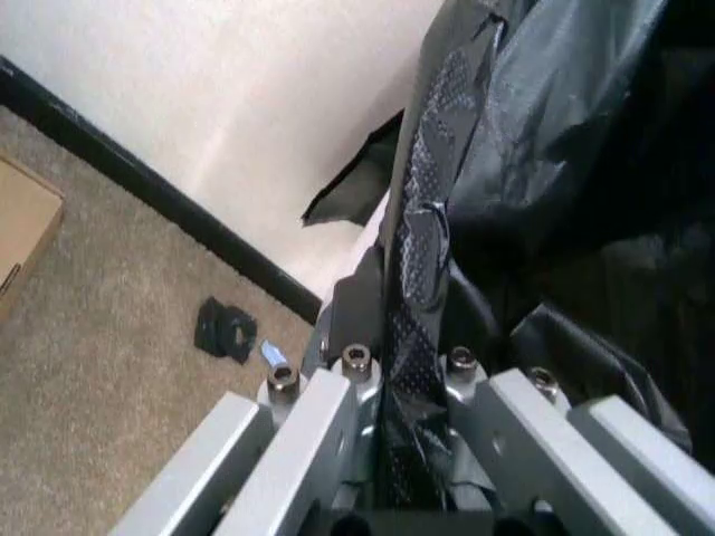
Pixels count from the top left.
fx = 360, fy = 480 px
Operator: What's the z-distance of point column 341, row 176 from the camera (metres)? Roughly is fine.
Robot: about 0.34 m
Operator: Where along the depth axis is point column 296, row 243, counting from the camera (metres)? Roughly is fine.
Robot: about 0.51 m
Operator: What's the distance to point column 312, row 59 from the camera position (metres)? Roughly is fine.
Robot: about 0.35 m
Operator: What's the camera's distance to point column 289, row 82 (metres)? Roughly is fine.
Robot: about 0.36 m
Operator: Find the depth of point column 116, row 55. In metres, please. Roughly is fine.
Robot: about 0.36 m
Operator: What's the camera depth reading for point column 342, row 213 (metres)? Roughly is fine.
Robot: about 0.40 m
Operator: Estimate how far point column 289, row 82 lies from point column 315, row 211 in the physical scene. In metres, please. Roughly is fine.
Robot: about 0.10 m
Operator: I'd like the distance from the camera to point column 315, row 211. In metres, please. Roughly is fine.
Robot: about 0.38 m
